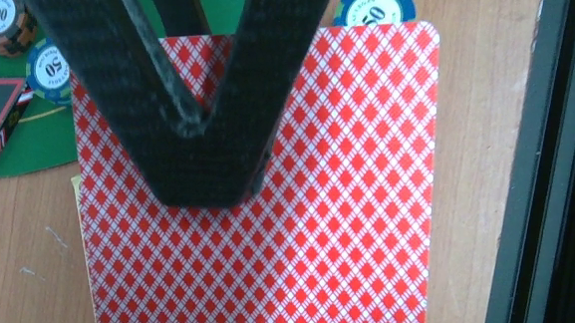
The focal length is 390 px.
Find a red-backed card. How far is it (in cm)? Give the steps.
Pixel: (263, 320)
Edges: (85, 233), (430, 233)
Span in pixels = 430 − 85 = 345 px
Real span ≈ 6.3 cm
Depth = focal length × real span ÷ span in pixels = 390 × 6.3 ÷ 345 = 7.1 cm
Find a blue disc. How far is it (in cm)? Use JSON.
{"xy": [381, 1], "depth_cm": 19.3}
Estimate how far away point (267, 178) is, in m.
0.068
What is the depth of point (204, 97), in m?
0.065
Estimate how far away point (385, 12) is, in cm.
19.3
